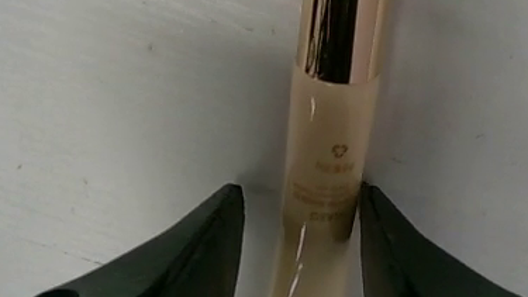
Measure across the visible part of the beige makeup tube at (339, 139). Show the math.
True size ≈ 1.8 cm
Edges: (289, 133), (368, 143)
Size in the image = √((368 − 289)² + (143 − 133)²) = 80 px
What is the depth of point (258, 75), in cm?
13.3
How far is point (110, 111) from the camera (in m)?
0.143
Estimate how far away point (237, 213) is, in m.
0.137
